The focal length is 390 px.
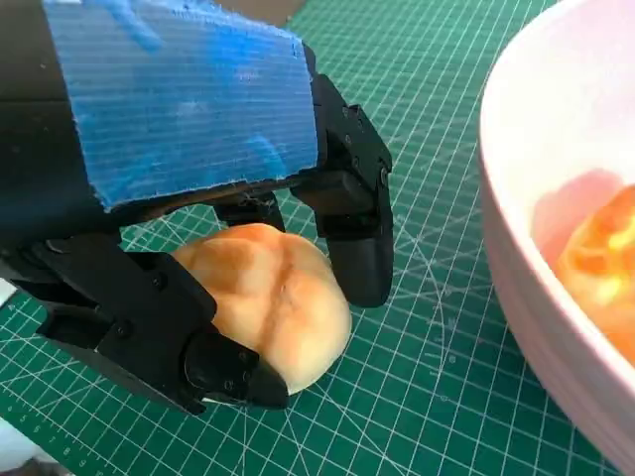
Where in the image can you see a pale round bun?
(273, 302)

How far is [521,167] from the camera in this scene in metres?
0.15

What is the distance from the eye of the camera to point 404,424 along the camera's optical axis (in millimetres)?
146

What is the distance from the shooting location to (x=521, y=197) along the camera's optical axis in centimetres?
15.2

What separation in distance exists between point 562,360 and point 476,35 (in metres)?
0.29

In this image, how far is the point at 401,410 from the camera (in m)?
0.15

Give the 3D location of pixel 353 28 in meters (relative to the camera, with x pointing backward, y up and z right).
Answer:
(-0.325, 0.178, 0.031)

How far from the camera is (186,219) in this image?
22.2 centimetres

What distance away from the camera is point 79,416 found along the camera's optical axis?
164 millimetres

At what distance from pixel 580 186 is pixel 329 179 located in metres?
0.13

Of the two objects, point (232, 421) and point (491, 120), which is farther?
point (232, 421)

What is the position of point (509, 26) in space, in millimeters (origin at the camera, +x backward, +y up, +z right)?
(-294, 164, 148)

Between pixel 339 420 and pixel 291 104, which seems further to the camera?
pixel 339 420

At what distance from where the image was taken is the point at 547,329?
7.8 cm

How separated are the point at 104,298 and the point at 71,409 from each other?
0.13m

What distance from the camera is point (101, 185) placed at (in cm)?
5.2

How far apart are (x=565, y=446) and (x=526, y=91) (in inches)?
4.86

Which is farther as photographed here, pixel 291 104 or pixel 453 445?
pixel 453 445
